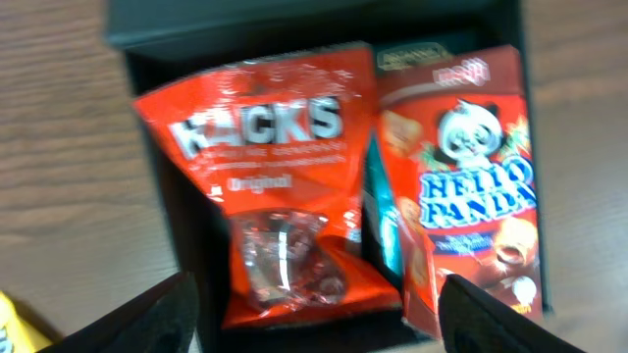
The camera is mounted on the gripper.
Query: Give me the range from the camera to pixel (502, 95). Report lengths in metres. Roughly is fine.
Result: 0.15 metres
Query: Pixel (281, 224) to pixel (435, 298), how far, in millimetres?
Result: 87 millimetres
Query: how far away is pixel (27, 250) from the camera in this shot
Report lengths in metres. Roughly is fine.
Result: 0.23 metres
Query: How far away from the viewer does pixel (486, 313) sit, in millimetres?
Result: 70 millimetres
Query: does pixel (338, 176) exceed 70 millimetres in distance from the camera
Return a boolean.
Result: True
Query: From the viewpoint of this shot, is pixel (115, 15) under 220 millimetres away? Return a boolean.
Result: True
